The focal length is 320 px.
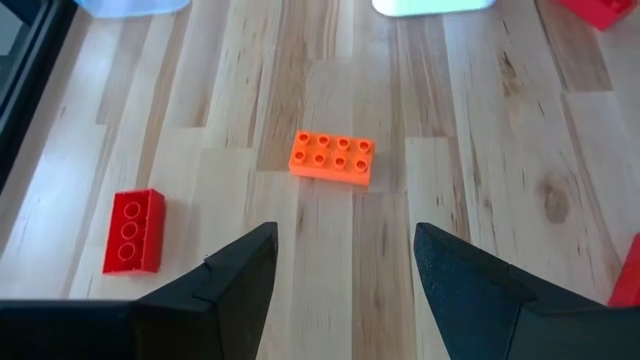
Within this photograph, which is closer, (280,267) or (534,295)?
(534,295)

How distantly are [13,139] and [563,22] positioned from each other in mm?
536

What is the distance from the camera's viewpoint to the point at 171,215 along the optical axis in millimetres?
270

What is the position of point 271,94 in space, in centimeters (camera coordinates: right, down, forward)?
(-4.8, -8.3, 30.5)

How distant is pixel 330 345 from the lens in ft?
0.735

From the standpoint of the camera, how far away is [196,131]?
0.978ft

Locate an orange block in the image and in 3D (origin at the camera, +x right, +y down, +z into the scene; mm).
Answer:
(332,158), at (8, -19, 253)

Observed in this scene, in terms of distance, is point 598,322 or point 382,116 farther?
point 382,116

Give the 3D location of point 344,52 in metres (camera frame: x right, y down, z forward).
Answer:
(0.021, -0.127, 0.314)

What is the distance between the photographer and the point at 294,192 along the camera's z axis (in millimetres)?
267

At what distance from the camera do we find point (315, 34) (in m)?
0.326

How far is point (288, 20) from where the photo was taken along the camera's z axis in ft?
1.102

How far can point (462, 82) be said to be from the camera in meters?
0.289

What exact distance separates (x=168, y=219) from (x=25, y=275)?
0.124m

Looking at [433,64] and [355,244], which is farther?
[433,64]

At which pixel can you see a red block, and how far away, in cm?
(135, 230), 25.2 cm

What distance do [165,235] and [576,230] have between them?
1.038ft

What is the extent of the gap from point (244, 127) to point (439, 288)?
0.797 ft

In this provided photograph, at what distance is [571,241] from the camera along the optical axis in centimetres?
23.2
